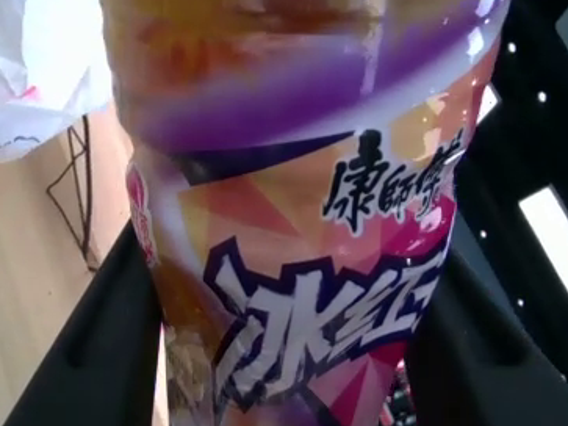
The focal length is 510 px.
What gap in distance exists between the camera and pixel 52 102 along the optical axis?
0.36 metres

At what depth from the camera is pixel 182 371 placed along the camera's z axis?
0.10 m

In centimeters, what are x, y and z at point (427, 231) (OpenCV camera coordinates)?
(2.2, 0.3, 8.2)

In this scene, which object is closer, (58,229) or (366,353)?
(366,353)

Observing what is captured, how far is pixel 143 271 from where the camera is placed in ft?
0.31

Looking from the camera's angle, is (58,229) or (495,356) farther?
(58,229)

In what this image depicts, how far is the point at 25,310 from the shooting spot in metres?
0.33

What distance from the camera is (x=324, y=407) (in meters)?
0.09

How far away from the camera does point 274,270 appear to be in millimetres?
77

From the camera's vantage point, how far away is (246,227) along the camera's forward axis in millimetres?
74

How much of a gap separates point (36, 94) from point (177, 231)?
0.35m

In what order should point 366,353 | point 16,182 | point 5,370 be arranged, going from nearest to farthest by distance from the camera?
point 366,353 < point 5,370 < point 16,182

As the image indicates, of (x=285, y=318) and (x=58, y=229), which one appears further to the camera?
(x=58, y=229)

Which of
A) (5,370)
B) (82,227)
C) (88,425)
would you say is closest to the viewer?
(88,425)

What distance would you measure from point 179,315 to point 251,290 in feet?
0.06

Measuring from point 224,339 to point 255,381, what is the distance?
0.01 m

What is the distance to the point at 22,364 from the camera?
0.30m

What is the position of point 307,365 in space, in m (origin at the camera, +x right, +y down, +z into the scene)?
(0.004, 0.026, 0.087)

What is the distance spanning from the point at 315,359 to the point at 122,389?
0.03 metres

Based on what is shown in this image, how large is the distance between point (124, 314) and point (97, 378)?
14mm

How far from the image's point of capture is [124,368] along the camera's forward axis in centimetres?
7.6

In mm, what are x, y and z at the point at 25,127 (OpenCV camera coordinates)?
(-164, -54, 313)
